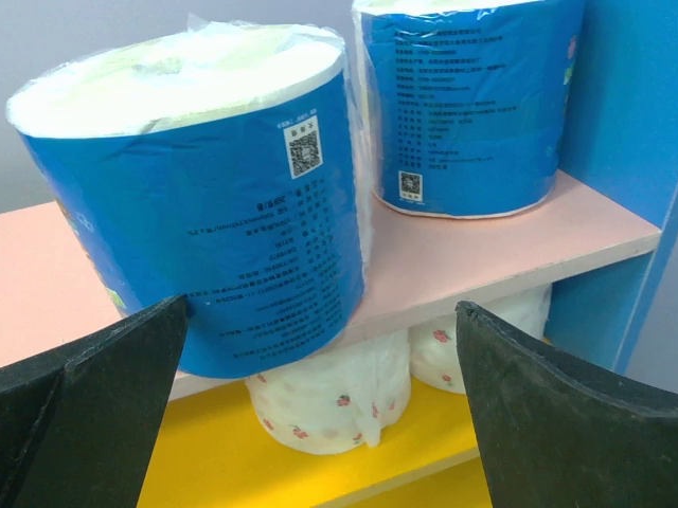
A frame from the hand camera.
Input: The blue-wrapped roll at (206, 201) is how far from the camera? No need to be exact. Reply in plain English.
Output: The blue-wrapped roll at (206, 201) sits 5 in from the camera.
Input: What is the true 3D distance from the yellow board at (194, 466) to the blue-wrapped roll at (206, 201)? No need to be exact. Reply in plain English.
Output: The blue-wrapped roll at (206, 201) lies at a distance from the yellow board at (194, 466) of about 9 in.
Input: If I drew a straight line from pixel (644, 48) to pixel (212, 447), how long would it be? No need to be exact. Reply in plain English.
Output: A straight line from pixel (644, 48) to pixel (212, 447) would be 13 in long.
Input: please estimate depth for pixel (644, 48)
No need to be exact. Reply in plain English.
Output: Seen from the camera, pixel (644, 48) lies at a depth of 8 in.
